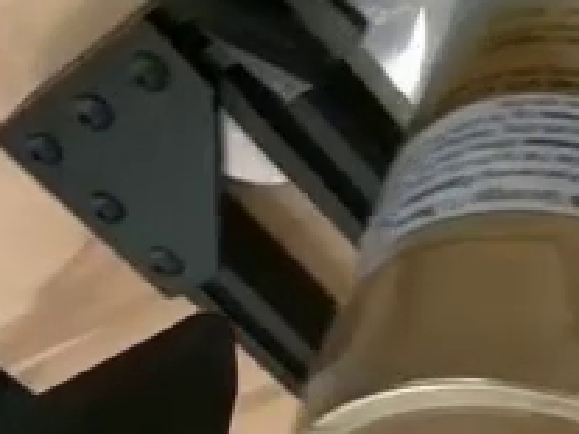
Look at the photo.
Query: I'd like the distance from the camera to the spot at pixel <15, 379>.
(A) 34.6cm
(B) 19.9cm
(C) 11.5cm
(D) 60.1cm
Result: A
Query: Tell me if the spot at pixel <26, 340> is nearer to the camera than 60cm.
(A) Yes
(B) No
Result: A
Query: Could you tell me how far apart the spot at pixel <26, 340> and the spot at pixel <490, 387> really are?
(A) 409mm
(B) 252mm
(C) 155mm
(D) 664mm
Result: B
